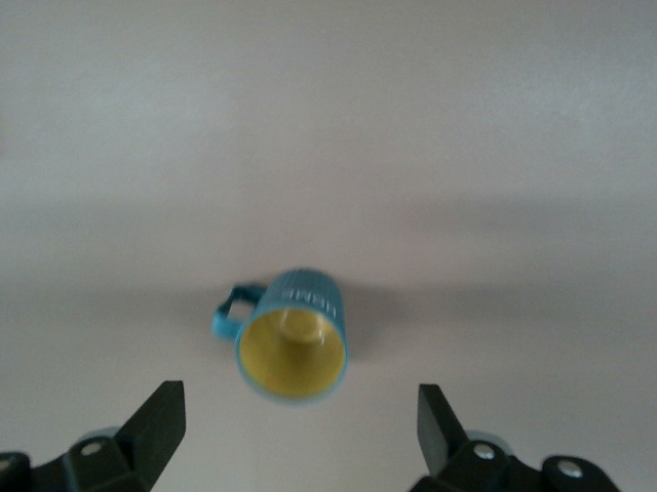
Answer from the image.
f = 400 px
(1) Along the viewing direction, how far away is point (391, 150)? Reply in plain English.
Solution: Roughly 13.5 inches from the viewpoint.
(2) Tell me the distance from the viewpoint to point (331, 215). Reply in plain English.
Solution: About 14.1 inches.
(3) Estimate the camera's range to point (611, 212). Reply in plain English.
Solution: Depth: 13.8 inches.
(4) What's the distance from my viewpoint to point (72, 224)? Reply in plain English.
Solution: That's 14.4 inches.
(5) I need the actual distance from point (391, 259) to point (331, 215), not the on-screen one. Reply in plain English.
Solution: Looks like 2.7 inches.
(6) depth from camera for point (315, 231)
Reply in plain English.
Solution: 14.3 inches or so.
